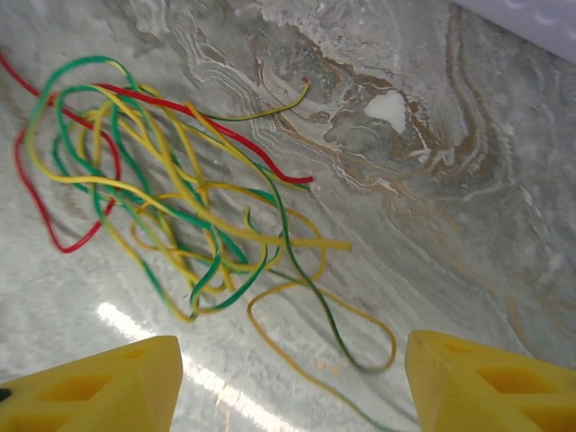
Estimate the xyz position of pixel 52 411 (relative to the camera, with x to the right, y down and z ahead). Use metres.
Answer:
(-0.040, 0.033, 0.059)

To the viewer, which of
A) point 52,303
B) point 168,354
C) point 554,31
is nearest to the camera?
point 168,354

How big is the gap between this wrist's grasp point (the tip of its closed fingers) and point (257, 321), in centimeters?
7.8

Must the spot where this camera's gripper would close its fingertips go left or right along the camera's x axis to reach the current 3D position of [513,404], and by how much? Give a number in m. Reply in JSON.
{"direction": "right", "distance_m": 0.036}

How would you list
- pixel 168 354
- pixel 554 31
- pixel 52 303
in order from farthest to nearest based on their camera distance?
pixel 52 303
pixel 554 31
pixel 168 354

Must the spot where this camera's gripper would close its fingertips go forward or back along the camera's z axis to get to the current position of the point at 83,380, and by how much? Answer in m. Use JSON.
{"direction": "back", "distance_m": 0.022}

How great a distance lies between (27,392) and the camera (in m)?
0.064

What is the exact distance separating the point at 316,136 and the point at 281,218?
44mm

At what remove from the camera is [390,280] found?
0.165 meters

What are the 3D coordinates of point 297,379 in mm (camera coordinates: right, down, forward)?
(4, 77, 165)

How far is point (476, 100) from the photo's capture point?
0.555 ft

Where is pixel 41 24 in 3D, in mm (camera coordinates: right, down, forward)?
(-135, -105, 190)

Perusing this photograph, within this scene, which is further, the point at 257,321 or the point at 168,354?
the point at 257,321

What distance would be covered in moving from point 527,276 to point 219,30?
0.194 meters

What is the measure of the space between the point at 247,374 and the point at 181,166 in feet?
0.351

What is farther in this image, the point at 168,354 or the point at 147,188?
the point at 147,188

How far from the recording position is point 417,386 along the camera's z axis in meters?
0.087

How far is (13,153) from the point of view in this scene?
0.608ft

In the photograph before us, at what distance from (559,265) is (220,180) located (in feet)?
0.540

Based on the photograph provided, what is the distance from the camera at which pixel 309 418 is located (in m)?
0.163

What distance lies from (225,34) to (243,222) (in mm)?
99

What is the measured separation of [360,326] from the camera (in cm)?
16.5

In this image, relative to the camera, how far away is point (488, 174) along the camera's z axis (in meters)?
0.166

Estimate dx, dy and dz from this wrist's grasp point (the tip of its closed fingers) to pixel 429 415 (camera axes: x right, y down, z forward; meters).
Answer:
(0.031, 0.010, -0.013)

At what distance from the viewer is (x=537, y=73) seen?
16.8 centimetres
